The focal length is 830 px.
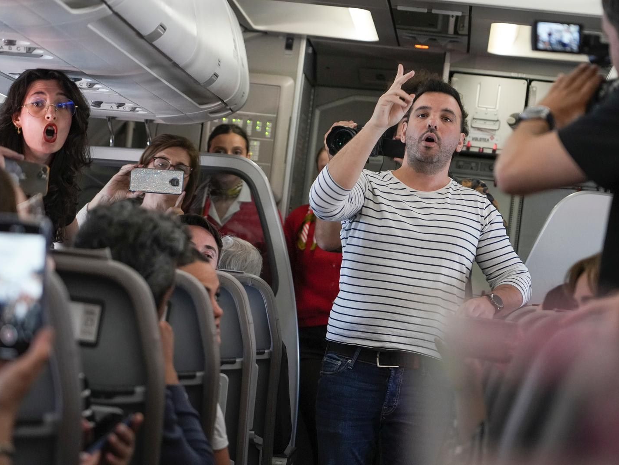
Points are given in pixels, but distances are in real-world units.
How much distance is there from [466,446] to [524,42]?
5.63 meters

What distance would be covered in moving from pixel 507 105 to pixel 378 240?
424cm

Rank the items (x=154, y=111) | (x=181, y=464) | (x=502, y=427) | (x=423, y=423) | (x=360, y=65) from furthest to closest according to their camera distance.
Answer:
(x=360, y=65) → (x=154, y=111) → (x=423, y=423) → (x=181, y=464) → (x=502, y=427)

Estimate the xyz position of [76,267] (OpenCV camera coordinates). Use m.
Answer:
(-0.45, 0.07, 1.59)

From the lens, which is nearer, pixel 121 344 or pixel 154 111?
pixel 121 344

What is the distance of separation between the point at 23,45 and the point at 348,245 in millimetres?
1558

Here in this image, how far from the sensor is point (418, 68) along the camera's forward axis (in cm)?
757

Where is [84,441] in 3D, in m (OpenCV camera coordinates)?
(-0.43, 0.40, 1.58)

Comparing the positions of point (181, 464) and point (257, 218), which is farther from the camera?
point (257, 218)

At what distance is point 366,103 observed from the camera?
812 cm

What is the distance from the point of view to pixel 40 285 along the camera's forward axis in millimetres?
1212

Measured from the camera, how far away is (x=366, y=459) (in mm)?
2942

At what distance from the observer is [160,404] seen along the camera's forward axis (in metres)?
1.69

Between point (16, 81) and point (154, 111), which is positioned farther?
point (154, 111)

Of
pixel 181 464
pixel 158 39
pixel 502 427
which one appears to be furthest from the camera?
pixel 158 39

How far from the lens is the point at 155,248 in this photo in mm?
1823

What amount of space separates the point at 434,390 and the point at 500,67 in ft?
15.0

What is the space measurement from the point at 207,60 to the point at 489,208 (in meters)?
1.81

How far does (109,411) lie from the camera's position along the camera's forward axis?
64.3 inches

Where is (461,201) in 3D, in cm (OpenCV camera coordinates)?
(56, -11, 305)

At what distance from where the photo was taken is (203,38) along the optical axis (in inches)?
162

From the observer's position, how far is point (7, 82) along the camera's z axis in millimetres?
4126

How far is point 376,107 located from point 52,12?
3.79 ft
